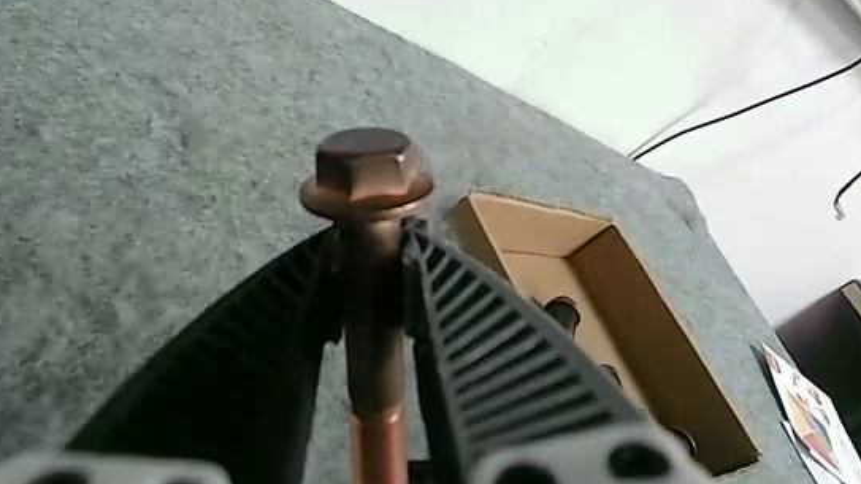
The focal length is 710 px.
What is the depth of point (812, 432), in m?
0.537
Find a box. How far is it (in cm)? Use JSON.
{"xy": [551, 251], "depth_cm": 45.0}
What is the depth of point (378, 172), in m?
0.114
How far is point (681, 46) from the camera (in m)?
0.638
